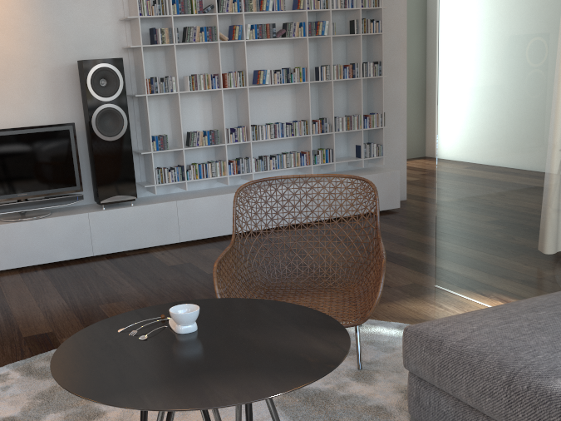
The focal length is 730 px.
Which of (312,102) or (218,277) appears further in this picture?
(312,102)

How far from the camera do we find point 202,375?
184 centimetres

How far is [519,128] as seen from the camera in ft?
11.1

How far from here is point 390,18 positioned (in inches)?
247

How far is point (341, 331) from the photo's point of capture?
6.93 feet

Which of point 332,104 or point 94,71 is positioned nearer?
point 94,71

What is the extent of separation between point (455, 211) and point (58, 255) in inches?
105

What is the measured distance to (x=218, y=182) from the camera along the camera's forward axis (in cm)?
580

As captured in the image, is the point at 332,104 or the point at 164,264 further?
the point at 332,104

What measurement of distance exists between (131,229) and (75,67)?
3.89ft

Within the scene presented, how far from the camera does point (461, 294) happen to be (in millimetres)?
3874

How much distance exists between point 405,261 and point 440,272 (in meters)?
0.60

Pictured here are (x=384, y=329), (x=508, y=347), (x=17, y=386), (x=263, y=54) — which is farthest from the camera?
(x=263, y=54)

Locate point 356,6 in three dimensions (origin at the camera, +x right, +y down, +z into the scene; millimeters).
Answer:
(578, -1566, 5925)

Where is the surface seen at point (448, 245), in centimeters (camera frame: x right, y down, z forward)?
(88, 19, 393)

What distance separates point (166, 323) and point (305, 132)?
376 cm

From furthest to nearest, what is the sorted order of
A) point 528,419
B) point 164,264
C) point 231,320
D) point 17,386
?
1. point 164,264
2. point 17,386
3. point 231,320
4. point 528,419

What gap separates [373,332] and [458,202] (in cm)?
88

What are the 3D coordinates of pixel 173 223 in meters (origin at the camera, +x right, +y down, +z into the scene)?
(-0.78, 0.09, 5.30)

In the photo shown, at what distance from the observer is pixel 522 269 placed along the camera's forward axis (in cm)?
346

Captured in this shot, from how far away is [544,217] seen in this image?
130 inches

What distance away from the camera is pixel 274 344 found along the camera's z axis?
203 centimetres

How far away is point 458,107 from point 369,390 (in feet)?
5.33
